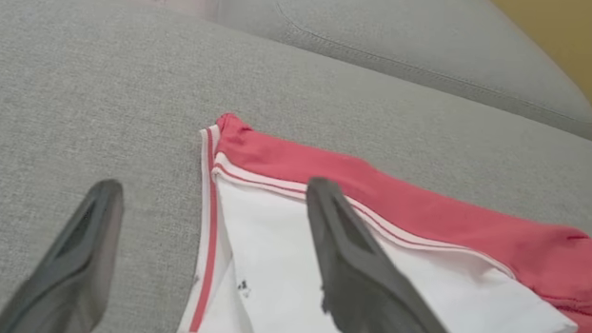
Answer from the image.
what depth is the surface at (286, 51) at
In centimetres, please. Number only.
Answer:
43.2
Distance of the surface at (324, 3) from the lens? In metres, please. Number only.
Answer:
0.656
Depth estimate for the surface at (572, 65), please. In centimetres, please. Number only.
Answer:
92.3
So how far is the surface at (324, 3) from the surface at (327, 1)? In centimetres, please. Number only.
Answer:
1.0
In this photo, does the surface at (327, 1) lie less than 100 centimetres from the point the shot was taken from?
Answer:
yep
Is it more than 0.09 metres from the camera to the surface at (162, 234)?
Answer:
yep
